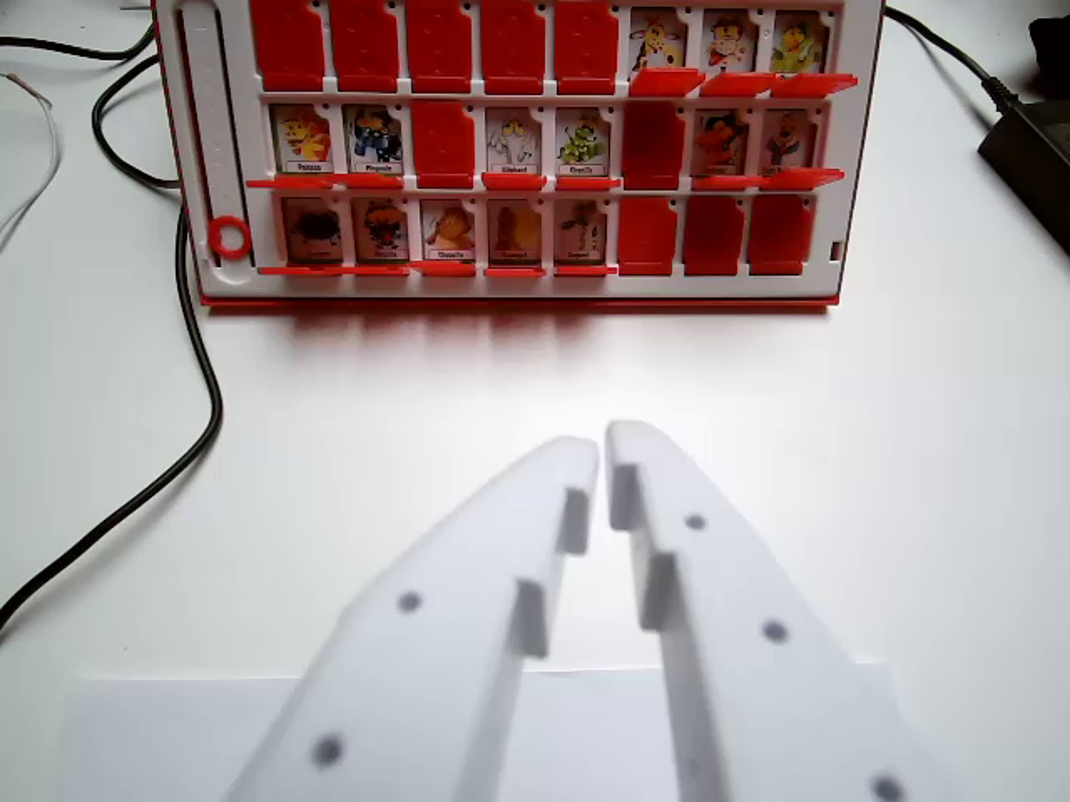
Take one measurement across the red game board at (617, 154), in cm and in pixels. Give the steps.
True size ≈ 30.3 cm
Opposite edges: (178, 154), (860, 154)
Size in the image = 860 - 178 = 682 px
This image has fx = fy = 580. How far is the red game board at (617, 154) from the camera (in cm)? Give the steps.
Depth = focal length × true size / size in the image = 580 × 30.3 / 682 = 25.8 cm
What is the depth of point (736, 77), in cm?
24.1
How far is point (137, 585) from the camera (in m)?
0.222
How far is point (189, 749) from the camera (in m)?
0.195
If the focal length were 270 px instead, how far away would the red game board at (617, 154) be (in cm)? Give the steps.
Depth = focal length × true size / size in the image = 270 × 30.3 / 682 = 12.0 cm
